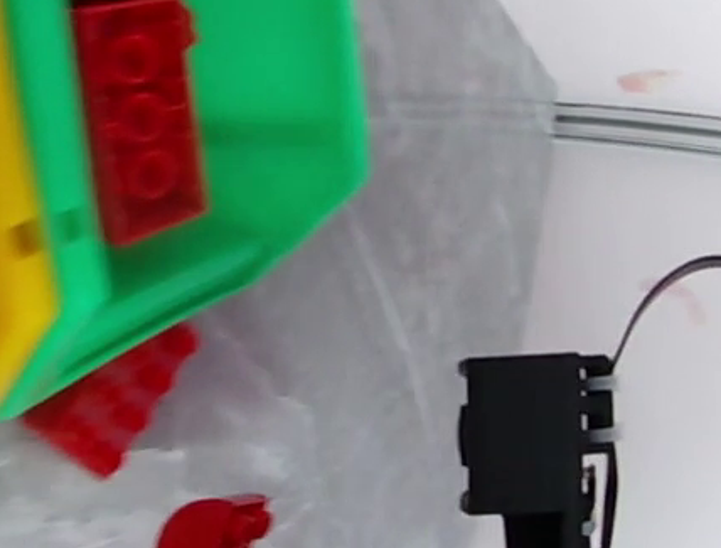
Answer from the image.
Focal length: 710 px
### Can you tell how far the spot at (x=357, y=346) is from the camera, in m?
about 0.40 m

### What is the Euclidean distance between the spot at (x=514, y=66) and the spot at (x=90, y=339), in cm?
about 47 cm

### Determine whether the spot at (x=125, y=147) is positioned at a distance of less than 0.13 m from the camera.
no

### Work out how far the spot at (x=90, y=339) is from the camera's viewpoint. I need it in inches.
about 7 in

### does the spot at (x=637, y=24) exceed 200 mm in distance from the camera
yes

